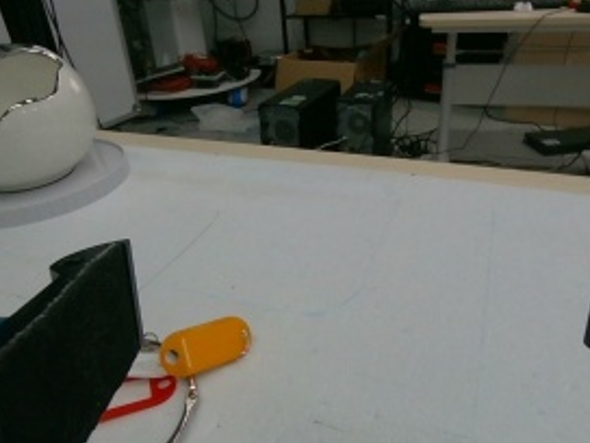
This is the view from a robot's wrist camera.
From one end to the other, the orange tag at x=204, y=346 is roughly 4 cm.
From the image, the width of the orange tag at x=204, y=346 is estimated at 2 cm.
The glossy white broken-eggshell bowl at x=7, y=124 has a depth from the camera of 35 cm.
